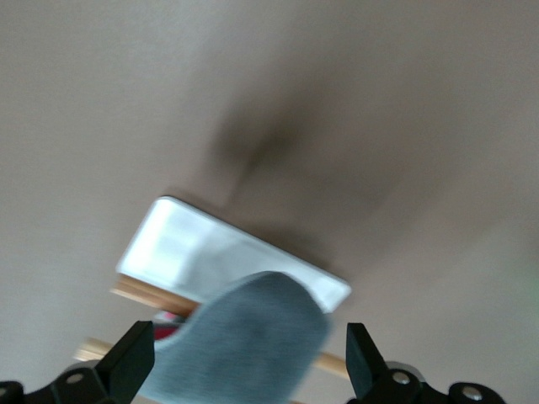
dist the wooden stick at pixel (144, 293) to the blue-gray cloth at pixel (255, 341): 0.09 metres
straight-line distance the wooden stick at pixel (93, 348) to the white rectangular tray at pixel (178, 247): 0.13 metres
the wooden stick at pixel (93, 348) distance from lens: 0.23 metres
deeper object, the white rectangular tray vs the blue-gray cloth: the white rectangular tray
